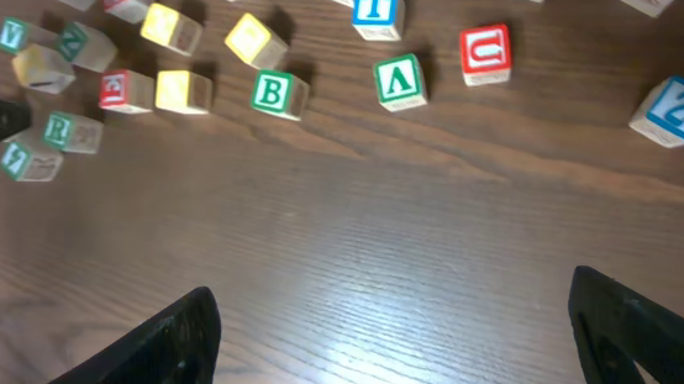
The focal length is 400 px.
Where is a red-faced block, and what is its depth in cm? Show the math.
Position in the image: (485, 48)
Opposite edges: (462, 57), (510, 53)
Size in pixels = sqrt((510 - 462)^2 + (57 - 53)^2) = 48 px
Real size: about 3.0 cm
Distance from the camera = focal length * real size / size in pixels = 400 * 3.0 / 48 = 25.0 cm
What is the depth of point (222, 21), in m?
0.35
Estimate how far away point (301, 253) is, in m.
0.31
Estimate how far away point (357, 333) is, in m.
0.30
